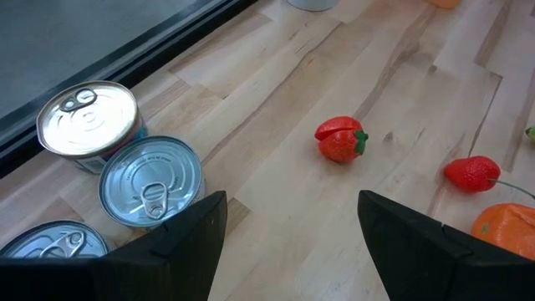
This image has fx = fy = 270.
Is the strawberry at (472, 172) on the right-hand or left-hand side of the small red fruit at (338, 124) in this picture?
right
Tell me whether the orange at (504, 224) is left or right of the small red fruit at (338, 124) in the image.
right
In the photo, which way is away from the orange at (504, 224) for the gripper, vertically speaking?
up
